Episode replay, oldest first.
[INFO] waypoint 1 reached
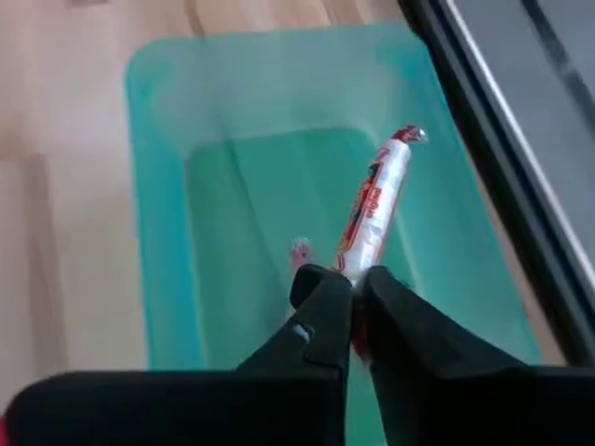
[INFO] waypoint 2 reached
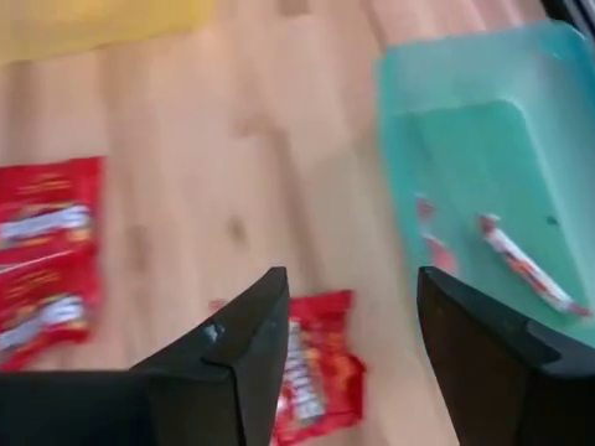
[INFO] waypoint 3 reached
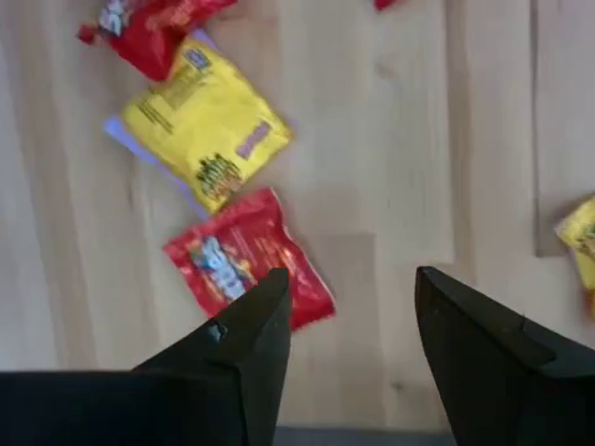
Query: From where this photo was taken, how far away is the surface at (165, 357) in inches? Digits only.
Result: 2.5
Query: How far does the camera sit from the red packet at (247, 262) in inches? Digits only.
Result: 9.0
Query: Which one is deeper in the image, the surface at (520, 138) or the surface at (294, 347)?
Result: surface at (294, 347)
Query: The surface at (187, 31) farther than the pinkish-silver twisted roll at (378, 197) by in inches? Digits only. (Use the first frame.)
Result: 5.5
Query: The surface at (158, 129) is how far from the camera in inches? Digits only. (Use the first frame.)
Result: 7.3
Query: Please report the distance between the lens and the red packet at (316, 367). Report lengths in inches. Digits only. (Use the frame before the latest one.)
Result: 9.2
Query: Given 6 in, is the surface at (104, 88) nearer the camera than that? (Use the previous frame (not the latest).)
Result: No
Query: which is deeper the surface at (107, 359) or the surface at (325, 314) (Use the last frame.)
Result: surface at (107, 359)
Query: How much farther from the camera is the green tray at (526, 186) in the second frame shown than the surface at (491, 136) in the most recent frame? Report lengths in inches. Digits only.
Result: 2.4
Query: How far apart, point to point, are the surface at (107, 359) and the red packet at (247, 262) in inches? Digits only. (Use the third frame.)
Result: 4.6
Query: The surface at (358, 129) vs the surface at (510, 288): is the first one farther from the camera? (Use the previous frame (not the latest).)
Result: Yes
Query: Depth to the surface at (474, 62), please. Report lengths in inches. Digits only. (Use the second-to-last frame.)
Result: 9.8
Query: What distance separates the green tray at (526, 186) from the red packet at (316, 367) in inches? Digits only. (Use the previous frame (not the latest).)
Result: 7.4
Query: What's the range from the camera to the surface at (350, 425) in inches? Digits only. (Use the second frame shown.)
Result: 8.9
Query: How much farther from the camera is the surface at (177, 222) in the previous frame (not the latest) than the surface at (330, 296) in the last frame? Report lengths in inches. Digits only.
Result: 1.9
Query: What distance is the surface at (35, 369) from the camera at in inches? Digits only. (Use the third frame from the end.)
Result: 7.2
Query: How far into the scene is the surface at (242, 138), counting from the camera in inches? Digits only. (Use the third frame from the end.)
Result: 9.0
